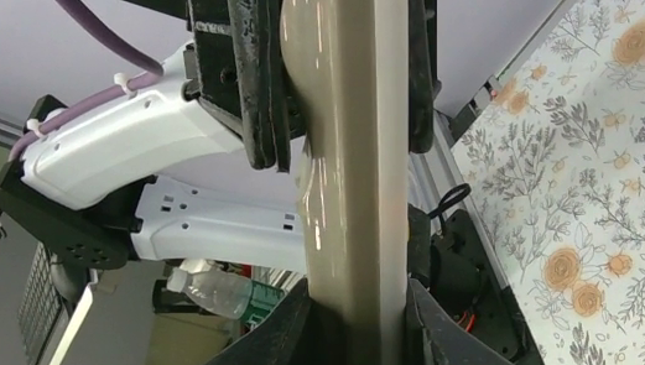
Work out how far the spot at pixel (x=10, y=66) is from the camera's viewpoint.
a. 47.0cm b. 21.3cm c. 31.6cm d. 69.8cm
d
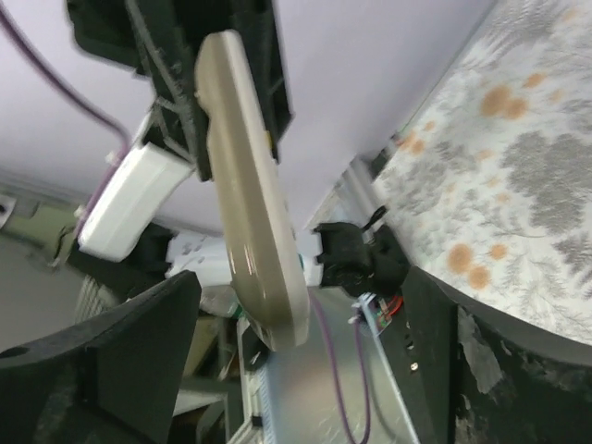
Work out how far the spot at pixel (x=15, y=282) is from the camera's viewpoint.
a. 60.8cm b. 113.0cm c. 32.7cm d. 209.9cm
d
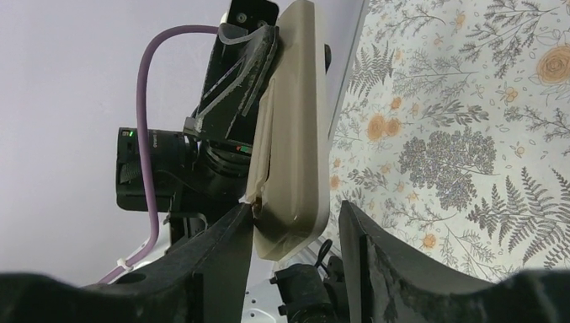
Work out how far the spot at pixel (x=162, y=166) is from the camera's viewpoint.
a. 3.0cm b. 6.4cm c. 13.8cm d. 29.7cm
d
